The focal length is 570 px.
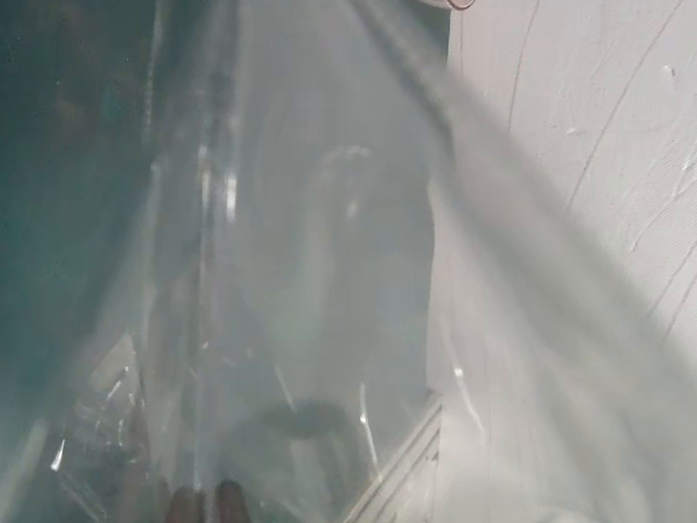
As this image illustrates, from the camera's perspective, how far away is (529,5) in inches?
21.36

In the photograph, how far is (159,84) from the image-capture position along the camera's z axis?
233 millimetres

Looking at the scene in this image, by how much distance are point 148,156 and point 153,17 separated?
0.055 metres

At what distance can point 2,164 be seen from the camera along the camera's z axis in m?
0.174

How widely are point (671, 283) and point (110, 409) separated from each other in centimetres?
48.5

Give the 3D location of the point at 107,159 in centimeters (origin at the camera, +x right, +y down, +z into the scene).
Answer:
(-9.7, -3.9, 21.5)

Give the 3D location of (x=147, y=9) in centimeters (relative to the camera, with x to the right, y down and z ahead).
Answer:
(-8.2, -9.8, 21.7)

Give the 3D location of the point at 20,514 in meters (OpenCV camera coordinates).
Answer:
(-0.130, 0.095, 0.212)

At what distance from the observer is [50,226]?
0.197 metres

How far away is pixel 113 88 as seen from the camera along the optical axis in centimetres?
21.0

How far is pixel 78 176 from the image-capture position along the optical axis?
203mm

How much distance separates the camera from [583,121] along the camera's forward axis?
554 mm

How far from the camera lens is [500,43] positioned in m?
0.561

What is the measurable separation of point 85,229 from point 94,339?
4.6cm

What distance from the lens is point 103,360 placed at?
236 mm
